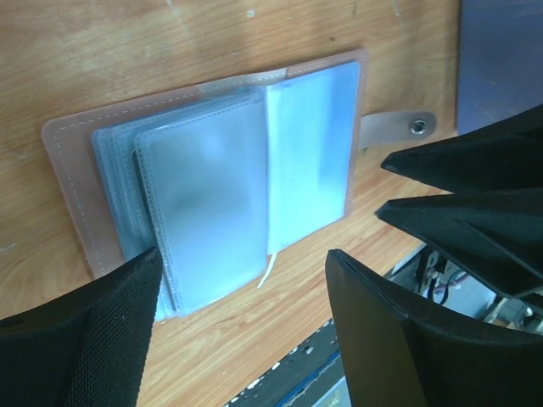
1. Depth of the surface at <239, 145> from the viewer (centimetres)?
15.7
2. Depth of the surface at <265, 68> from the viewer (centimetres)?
16.2
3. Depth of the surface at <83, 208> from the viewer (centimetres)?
13.3
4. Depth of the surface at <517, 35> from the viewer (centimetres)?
23.1
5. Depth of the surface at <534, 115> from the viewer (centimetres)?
18.4
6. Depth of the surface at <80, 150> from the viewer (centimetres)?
12.3
